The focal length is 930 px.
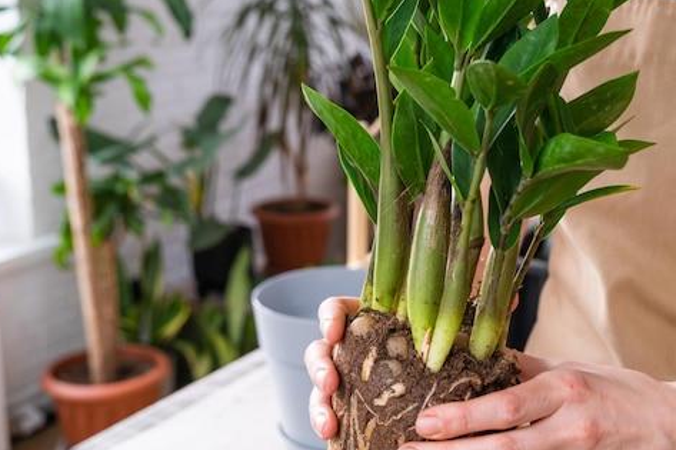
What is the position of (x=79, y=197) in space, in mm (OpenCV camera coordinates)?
(-624, -66, 2263)

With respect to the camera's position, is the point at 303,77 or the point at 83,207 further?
the point at 303,77

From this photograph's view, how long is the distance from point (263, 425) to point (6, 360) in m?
1.78

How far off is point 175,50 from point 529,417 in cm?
265

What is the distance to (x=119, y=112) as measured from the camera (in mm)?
2893

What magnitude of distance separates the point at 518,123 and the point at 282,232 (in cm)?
278

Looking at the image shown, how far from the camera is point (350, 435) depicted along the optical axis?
2.49ft

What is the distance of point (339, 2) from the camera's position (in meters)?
4.07

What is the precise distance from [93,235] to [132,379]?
387 millimetres

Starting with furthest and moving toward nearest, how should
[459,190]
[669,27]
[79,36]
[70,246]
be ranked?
[70,246] → [79,36] → [669,27] → [459,190]

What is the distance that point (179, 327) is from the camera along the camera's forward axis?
108 inches

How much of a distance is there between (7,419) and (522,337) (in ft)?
5.62

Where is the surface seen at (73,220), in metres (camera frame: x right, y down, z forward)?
(-0.65, -0.01, 2.30)

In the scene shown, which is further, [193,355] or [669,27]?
[193,355]

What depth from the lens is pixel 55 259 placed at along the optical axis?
2.63m

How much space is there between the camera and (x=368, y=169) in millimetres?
737

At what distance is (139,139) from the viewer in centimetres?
302

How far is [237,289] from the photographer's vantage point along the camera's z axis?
2.68 m

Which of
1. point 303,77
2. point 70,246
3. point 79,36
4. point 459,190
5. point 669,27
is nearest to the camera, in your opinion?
point 459,190

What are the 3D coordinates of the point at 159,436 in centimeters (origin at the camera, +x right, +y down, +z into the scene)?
(-20, 23, 103)

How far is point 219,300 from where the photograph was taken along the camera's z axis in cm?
313

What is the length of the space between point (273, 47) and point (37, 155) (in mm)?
1006

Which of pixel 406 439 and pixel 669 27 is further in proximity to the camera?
pixel 669 27
